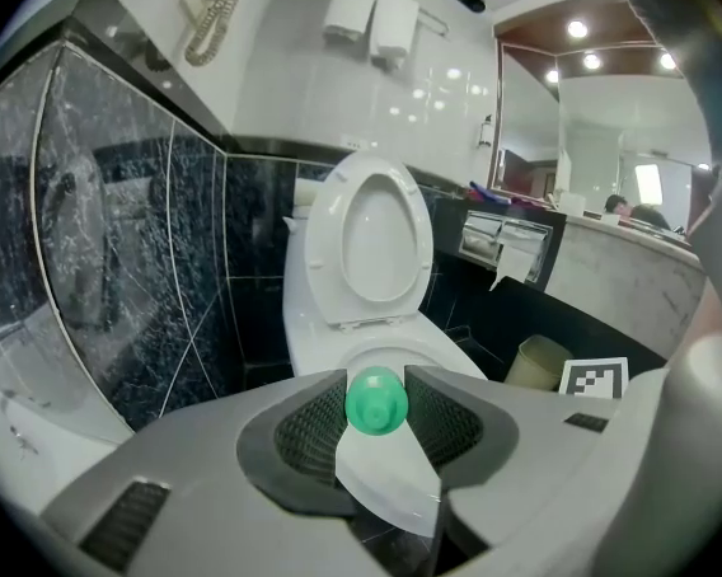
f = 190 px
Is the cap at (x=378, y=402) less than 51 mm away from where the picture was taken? No
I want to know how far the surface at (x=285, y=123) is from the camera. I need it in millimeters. 459 mm
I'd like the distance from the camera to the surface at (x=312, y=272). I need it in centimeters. 40.6 cm
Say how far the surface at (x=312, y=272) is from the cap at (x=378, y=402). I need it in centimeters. 34.6 cm
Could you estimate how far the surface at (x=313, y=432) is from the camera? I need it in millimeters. 76 mm
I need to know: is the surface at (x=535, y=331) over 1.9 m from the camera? No
